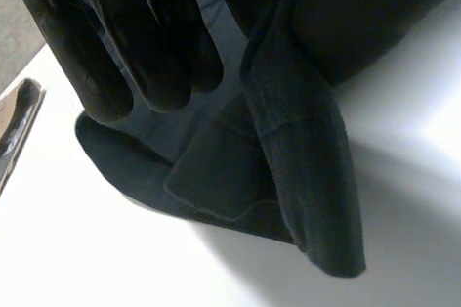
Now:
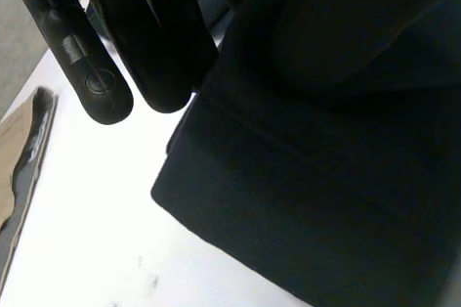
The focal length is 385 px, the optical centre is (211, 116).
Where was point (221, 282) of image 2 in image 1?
[209, 285]
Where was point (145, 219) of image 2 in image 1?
[125, 215]
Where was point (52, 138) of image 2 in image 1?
[31, 132]
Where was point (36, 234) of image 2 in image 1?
[0, 230]
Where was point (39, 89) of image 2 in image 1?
[26, 81]
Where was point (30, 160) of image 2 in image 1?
[6, 153]
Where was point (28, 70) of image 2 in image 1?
[18, 68]
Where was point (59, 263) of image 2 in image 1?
[21, 262]
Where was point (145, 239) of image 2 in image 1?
[123, 236]
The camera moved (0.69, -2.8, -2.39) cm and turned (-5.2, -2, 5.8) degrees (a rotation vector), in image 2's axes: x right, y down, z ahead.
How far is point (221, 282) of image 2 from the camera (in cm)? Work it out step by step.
In image 1: (209, 285)
Lens distortion: small
Corrected for the turn = (209, 285) rotated by (5.2, 2, -5.8) degrees = (237, 244)
Disparity in y = 244 − 282 = -38 px
Pixels from centre = 244 − 116 = 128 px
Depth = (focal length × move down − pixels from centre × move ahead) ÷ disparity = (385 × (-2.8) − 128 × (-2.39)) ÷ (-38) = (-1078 − (-305.92)) ÷ (-38) = -772.08 ÷ (-38) = 20.3 cm
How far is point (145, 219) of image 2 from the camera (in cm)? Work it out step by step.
In image 1: (125, 215)
Lens distortion: small
Corrected for the turn = (125, 215) rotated by (5.2, 2, -5.8) degrees = (149, 185)
Disparity in y = 185 − 219 = -34 px
Pixels from centre = 185 − 116 = 69 px
Depth = (focal length × move down − pixels from centre × move ahead) ÷ disparity = (385 × (-2.8) − 69 × (-2.39)) ÷ (-34) = (-1078 − (-164.91)) ÷ (-34) = -913.09 ÷ (-34) = 26.9 cm
